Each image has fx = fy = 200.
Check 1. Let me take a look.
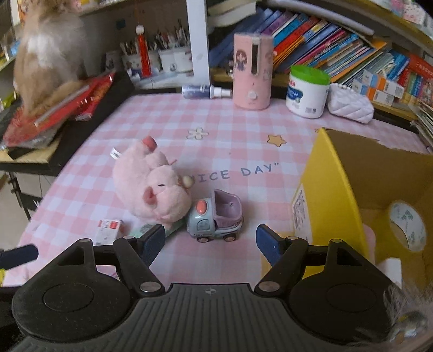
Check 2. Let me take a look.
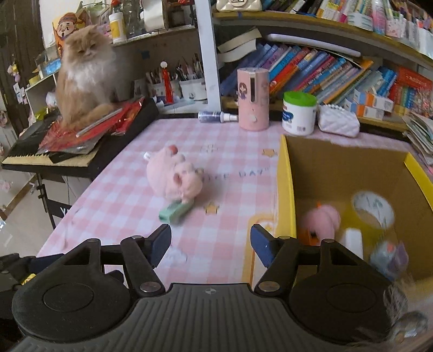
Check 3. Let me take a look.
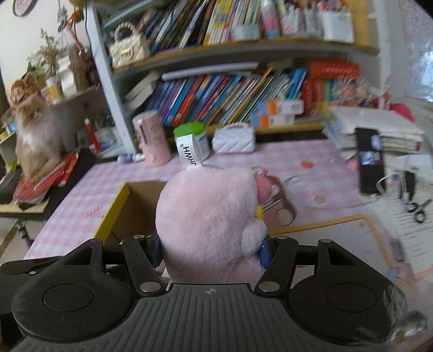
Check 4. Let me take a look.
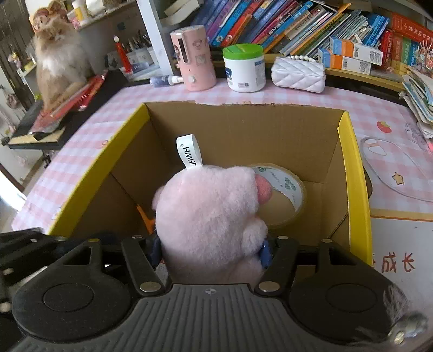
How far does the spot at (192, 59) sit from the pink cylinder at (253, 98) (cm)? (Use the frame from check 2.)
Roughly 45.3 cm in a straight line.
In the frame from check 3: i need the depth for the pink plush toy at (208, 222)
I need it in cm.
Around 9.5 cm.
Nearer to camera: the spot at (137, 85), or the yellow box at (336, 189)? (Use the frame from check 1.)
The yellow box at (336, 189) is nearer.
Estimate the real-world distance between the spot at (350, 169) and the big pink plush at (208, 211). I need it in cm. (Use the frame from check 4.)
Estimated: 12.0 cm.
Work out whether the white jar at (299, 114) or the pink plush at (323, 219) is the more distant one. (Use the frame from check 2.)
The white jar lies farther out.
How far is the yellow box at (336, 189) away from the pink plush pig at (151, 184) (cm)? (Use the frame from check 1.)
I get 15.5 cm.
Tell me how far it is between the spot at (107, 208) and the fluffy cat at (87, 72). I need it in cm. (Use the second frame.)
45.8 cm or so.
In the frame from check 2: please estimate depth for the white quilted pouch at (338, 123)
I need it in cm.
Its depth is about 44.6 cm.
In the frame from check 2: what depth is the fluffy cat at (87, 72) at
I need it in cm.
48.9 cm, roughly.
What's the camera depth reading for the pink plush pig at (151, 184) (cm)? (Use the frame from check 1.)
It's roughly 18.3 cm from the lens.
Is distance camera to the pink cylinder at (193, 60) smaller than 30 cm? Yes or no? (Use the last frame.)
no
